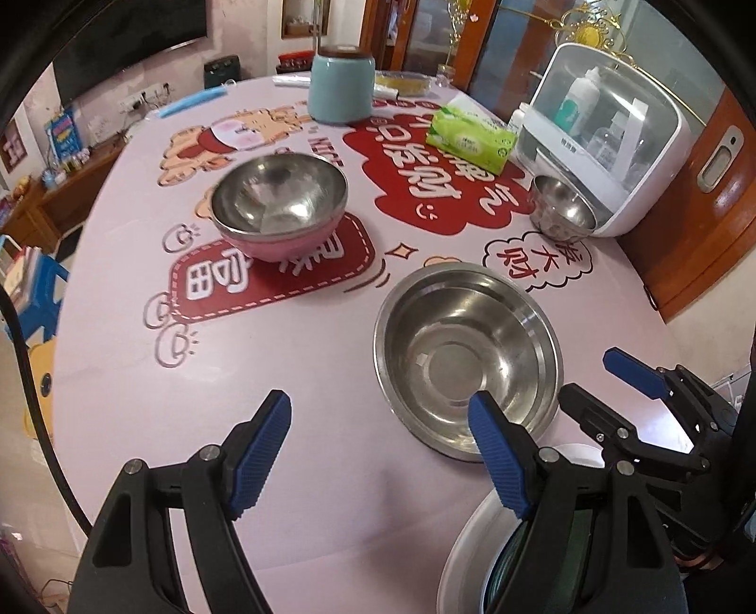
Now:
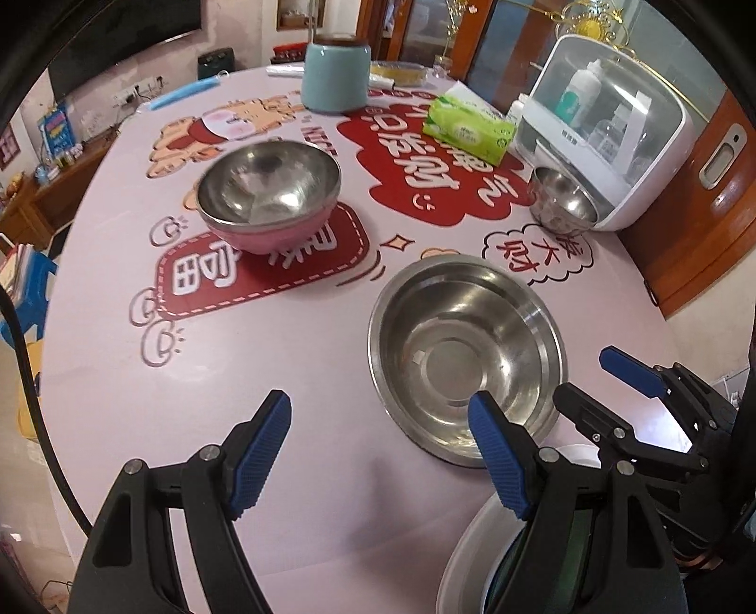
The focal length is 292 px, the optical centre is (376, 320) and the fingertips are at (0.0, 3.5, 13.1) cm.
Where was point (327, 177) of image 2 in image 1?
[335, 189]
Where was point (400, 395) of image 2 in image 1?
[404, 395]
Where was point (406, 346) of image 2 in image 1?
[409, 349]
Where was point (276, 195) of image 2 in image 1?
[286, 206]
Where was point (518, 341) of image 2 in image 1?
[515, 344]
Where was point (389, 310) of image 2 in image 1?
[393, 315]
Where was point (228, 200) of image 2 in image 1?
[241, 210]
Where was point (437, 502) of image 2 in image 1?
[438, 497]
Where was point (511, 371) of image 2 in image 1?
[509, 373]
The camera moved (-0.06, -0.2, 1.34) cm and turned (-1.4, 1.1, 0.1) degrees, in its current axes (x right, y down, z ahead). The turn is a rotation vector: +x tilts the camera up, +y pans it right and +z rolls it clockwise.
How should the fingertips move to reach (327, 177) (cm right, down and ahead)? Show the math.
In image 1: (335, 189)
Lens distortion: too large to triangulate
Estimated depth ≈ 22.2 cm
Right of the camera ≈ -4.1 cm
Down from the camera ≈ -12.1 cm
Offset = (right, down, depth) - fingertips = (-4.1, -12.1, 22.2) - (0.0, 3.5, 13.1) = (-4.1, -15.6, 9.1) cm
If I closed now, would that point be between the fingertips? no
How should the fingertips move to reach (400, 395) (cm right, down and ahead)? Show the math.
In image 1: (404, 395)
Lens distortion: small
Corrected for the turn = (404, 395) rotated by (1.4, -1.1, -0.1) degrees = (398, 387)
Disparity in y = 387 - 395 = -8 px, too small to triangulate
Estimated depth ≈ 18.8 cm
Right of the camera ≈ 1.6 cm
Down from the camera ≈ 5.0 cm
Offset = (right, down, depth) - fingertips = (1.6, 5.0, 18.8) - (0.0, 3.5, 13.1) = (1.6, 1.5, 5.7) cm
If I closed now, would that point be between the fingertips? no
